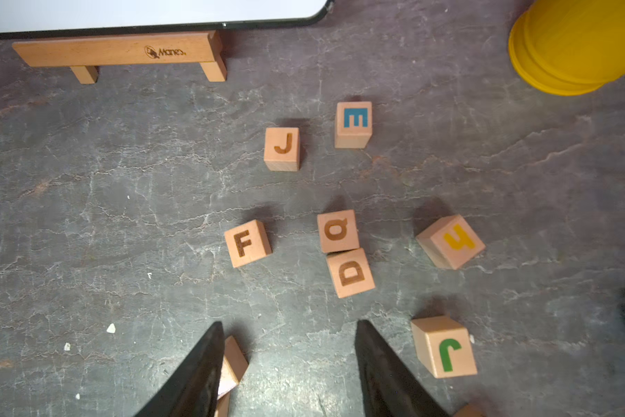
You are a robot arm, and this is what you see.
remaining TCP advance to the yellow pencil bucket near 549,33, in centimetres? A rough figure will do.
16 centimetres
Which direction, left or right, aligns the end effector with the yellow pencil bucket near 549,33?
right
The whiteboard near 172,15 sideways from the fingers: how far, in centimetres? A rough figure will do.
10 centimetres left
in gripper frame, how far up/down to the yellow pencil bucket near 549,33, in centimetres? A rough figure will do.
12 centimetres up
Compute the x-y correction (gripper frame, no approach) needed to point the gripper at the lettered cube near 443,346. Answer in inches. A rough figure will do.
4 inches right, then 3 inches down
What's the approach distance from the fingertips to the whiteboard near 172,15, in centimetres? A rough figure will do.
18 centimetres
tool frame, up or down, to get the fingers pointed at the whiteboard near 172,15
up
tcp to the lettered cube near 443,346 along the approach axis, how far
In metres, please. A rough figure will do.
0.05 metres
